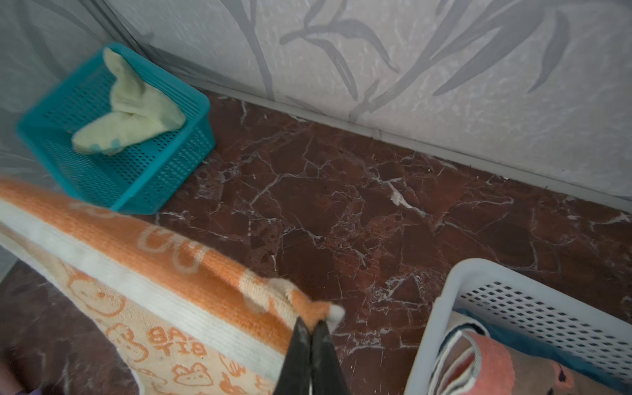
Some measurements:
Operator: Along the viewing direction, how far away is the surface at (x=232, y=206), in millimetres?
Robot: 439 mm
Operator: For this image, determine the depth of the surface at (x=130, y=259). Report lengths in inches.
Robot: 4.4 in
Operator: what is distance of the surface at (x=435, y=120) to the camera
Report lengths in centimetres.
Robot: 40.2 cm
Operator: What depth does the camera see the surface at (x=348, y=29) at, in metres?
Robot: 0.334 m
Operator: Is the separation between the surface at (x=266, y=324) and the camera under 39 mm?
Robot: no
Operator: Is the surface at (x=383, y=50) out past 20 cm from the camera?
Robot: yes
